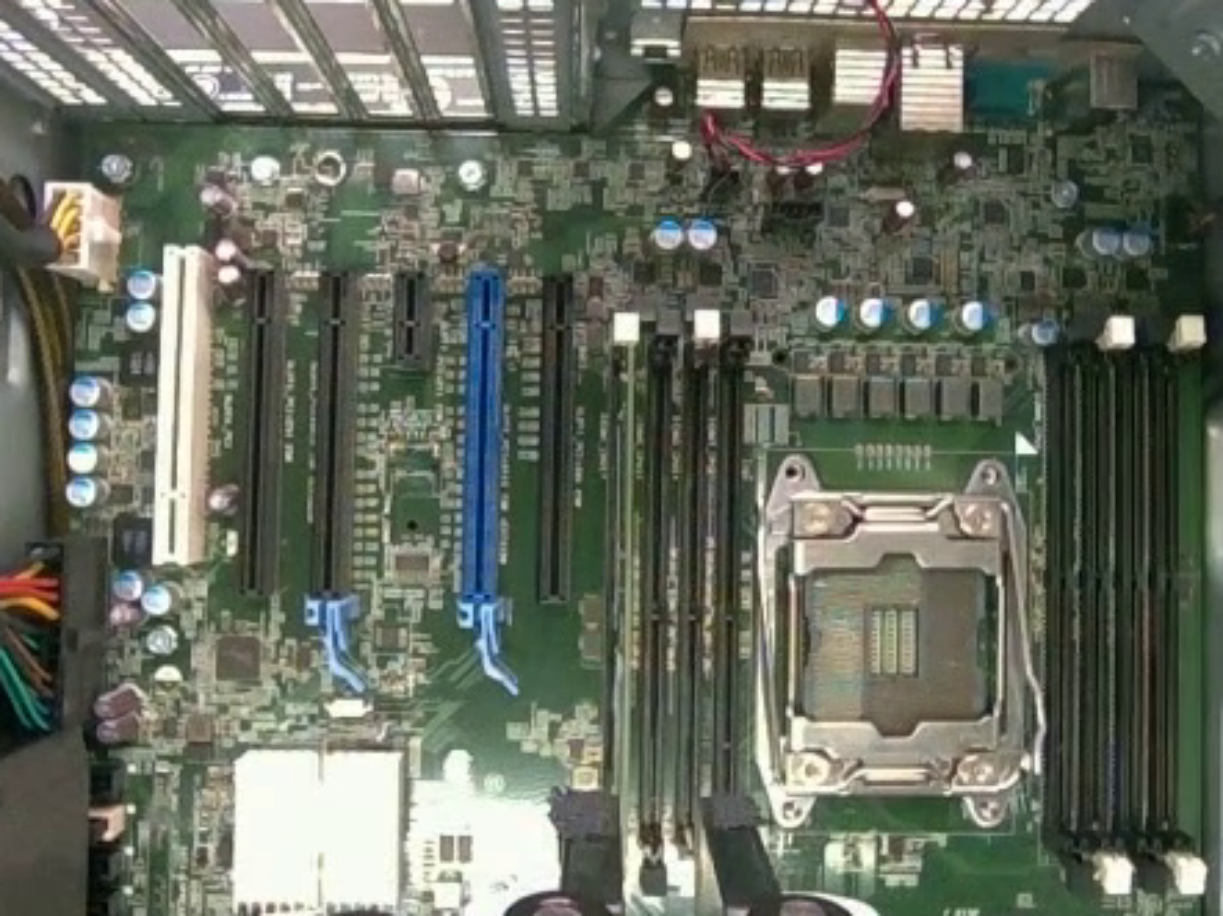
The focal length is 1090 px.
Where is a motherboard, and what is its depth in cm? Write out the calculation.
Pixel: (529, 463)
Endpoints: (116, 560), (1200, 537)
Size in the image = √((1200 - 116)² + (560 - 537)²) = 1084 px
Actual size ≈ 30.5 cm
Depth = focal length × actual size / size in the image = 1090 × 30.5 / 1084 = 30.7 cm
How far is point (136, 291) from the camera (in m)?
0.298
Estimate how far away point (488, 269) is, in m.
0.305
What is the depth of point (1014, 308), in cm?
31.3
